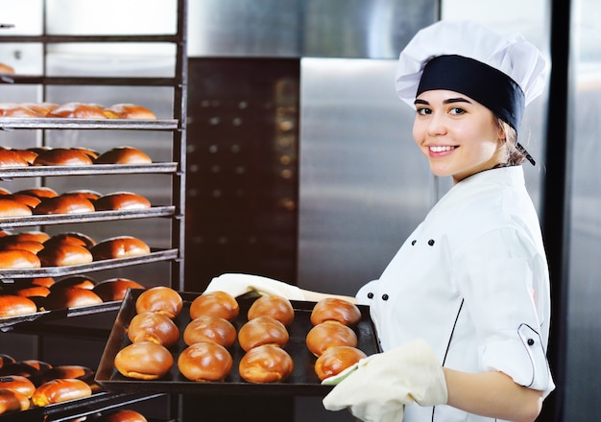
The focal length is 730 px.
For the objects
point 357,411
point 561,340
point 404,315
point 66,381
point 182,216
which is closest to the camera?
point 357,411

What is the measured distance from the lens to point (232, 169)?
3.93m

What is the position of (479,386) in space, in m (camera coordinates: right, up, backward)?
(0.35, -0.34, -1.41)

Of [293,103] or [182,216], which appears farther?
[293,103]

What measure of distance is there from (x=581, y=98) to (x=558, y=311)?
1.00 m

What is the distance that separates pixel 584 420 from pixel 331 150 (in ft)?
5.61

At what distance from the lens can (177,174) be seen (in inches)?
103

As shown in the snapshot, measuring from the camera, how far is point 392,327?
174 cm

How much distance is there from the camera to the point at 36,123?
2.24m

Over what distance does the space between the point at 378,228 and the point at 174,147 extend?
1.44 metres

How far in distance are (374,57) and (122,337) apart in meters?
2.31

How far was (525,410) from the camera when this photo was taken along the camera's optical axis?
56.9 inches

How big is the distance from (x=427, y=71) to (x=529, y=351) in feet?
2.32

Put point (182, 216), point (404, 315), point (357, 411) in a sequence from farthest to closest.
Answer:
point (182, 216)
point (404, 315)
point (357, 411)

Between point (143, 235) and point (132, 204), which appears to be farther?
point (143, 235)

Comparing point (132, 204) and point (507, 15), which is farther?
point (507, 15)

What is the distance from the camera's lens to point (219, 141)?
391 cm

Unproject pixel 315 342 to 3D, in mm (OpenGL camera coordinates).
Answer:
(36, -320, -1770)

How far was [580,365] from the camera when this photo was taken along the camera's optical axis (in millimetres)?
3238

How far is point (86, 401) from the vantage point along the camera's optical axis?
87.8 inches

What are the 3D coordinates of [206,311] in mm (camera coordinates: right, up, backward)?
(-249, -267, -1943)

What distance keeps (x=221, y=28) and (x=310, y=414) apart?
6.61 ft

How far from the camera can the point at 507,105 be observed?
166cm
